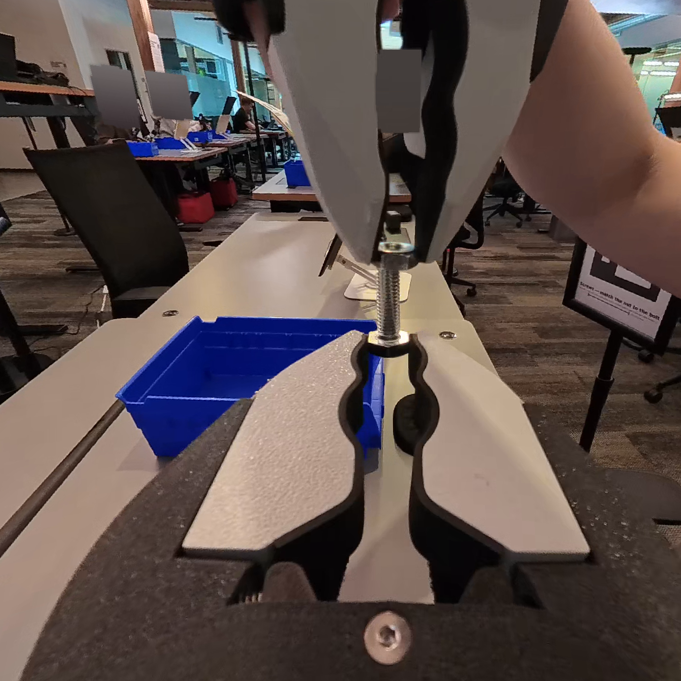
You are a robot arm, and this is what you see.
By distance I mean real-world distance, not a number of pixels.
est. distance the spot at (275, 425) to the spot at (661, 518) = 0.675 meters.
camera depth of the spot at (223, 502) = 0.072 meters.
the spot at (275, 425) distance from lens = 0.089 meters.
